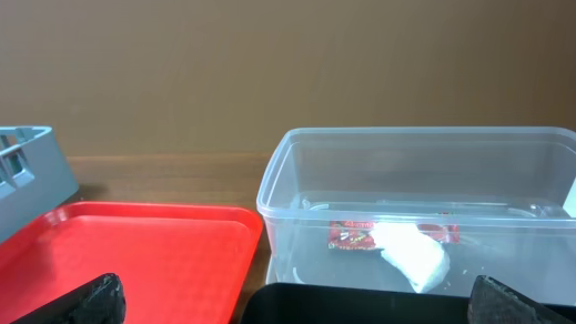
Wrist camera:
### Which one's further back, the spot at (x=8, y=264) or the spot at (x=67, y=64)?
The spot at (x=67, y=64).

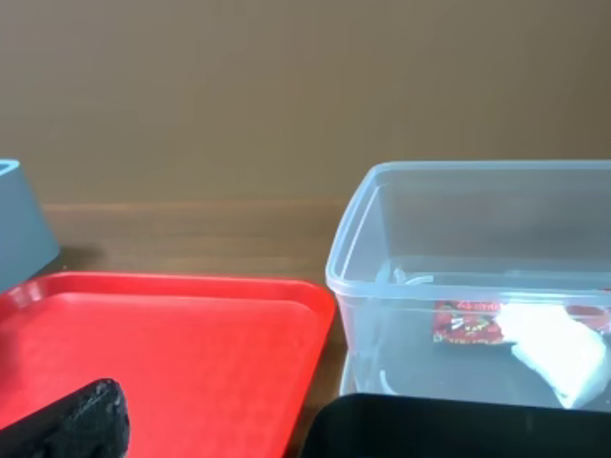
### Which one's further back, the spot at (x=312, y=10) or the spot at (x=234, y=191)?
The spot at (x=234, y=191).

